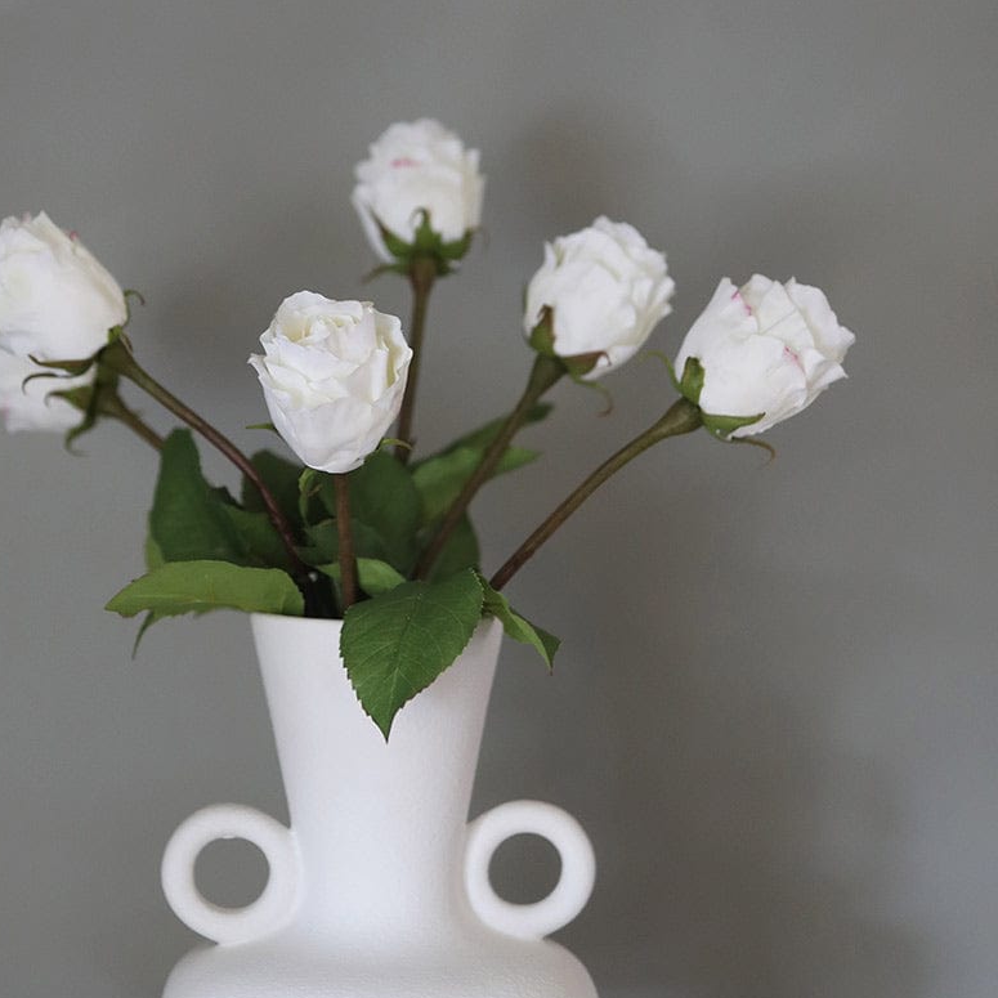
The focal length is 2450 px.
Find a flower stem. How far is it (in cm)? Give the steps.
Pixel: (219, 447)
Edge pixels: (124, 339), (309, 582)
Apparent span = sqrt((309 - 124)**2 + (582 - 339)**2) = 305 px
Actual span ~ 12.6 cm
Distance from the camera = focal length * actual span / apparent span = 2450 * 12.6 / 305 = 101.2 cm
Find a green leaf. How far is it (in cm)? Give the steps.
Pixel: (209, 590)
Edge pixels: (110, 599), (296, 589)
Apparent span = sqrt((296 - 110)**2 + (599 - 589)**2) = 186 px
Actual span ~ 7.4 cm
Distance from the camera = focal length * actual span / apparent span = 2450 * 7.4 / 186 = 97.5 cm
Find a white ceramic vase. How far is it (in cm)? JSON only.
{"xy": [379, 958], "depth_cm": 95.8}
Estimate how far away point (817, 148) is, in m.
1.243
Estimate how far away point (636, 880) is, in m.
1.252
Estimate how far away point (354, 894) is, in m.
0.972
